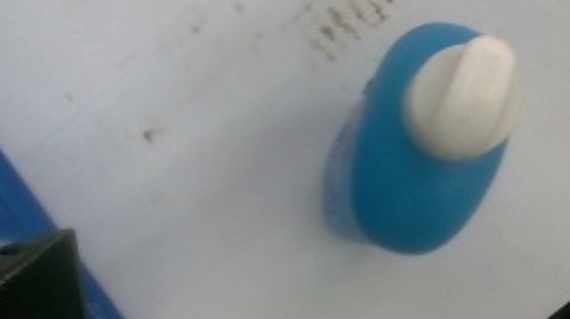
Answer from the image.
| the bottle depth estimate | 15.6 cm. |
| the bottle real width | 5.1 cm. |
